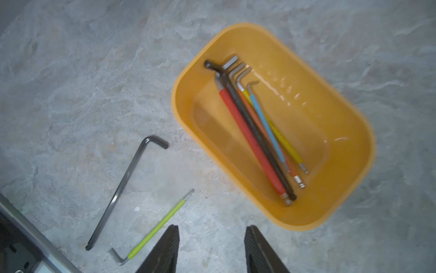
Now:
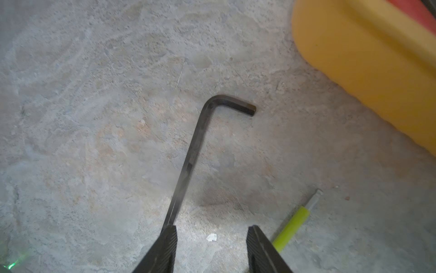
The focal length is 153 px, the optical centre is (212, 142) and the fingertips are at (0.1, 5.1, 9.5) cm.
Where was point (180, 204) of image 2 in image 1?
[123, 189]
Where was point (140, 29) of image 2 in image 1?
[120, 97]
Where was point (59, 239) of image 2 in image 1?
[55, 199]
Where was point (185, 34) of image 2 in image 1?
[141, 104]
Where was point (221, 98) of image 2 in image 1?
[153, 138]
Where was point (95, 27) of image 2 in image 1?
[98, 92]
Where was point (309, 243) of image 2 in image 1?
[185, 219]
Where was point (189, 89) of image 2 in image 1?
[138, 131]
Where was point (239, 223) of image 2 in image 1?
[152, 203]
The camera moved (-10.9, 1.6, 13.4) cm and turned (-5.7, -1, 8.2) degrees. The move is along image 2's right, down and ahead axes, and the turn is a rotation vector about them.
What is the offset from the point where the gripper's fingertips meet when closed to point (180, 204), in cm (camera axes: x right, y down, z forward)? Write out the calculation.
In image 1: (123, 189)
Lens distortion: small
Without the rotation = (123, 189) rotated by (5.7, 1, -8.2) degrees = (135, 184)
Parallax in x = 135 - 180 = -45 px
Pixels from centre = 135 - 212 = -77 px
Depth = (focal length · move right - pixels from centre · move ahead) / parallax = (153 · (-10.9) - (-77) · 13.4) / (-45) = (-1667.7 - (-1031.8)) / (-45) = -635.9 / (-45) = 14.1 cm
Right of the camera ≈ -3.0 cm
Down from the camera ≈ 5.4 cm
Offset = (right, down, depth) - fingertips = (-3.0, 5.4, 14.1) - (0.1, 5.1, 9.5) = (-3.1, 0.3, 4.6) cm
Between the fingers? no
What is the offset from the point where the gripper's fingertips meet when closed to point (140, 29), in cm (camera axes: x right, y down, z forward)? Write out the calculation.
In image 1: (120, 97)
Lens distortion: small
Without the rotation = (120, 97) rotated by (5.7, 1, -8.2) degrees = (114, 94)
Parallax in y = 94 - 29 = 65 px
Pixels from centre = 94 - 142 = -48 px
Depth = (focal length · move down - pixels from centre · move ahead) / parallax = (153 · 1.6 - (-48) · 13.4) / 65 = (244.8 - (-643.2)) / 65 = 888 / 65 = 13.7 cm
Right of the camera ≈ -6.5 cm
Down from the camera ≈ -9.4 cm
Offset = (right, down, depth) - fingertips = (-6.5, -9.4, 13.7) - (0.1, 5.1, 9.5) = (-6.6, -14.5, 4.2) cm
Between the fingers? no
